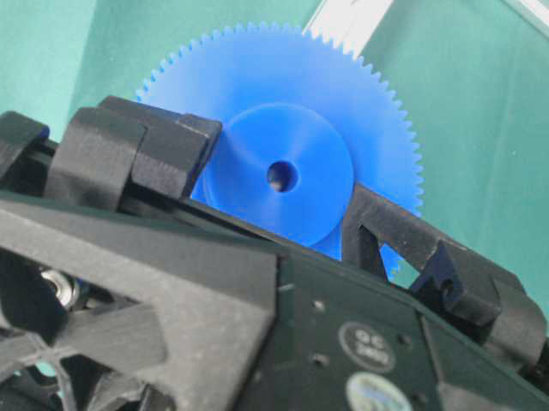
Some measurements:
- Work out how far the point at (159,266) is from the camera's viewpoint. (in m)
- The point at (159,266) sits about 0.094 meters away.
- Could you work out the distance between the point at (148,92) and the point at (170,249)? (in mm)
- That's roughly 84 millimeters.
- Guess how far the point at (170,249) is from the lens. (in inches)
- It's 3.9 inches away.
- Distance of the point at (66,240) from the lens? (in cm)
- I'd say 9.5 centimeters.
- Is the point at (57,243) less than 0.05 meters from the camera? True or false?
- False
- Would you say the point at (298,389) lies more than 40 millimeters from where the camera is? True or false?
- True
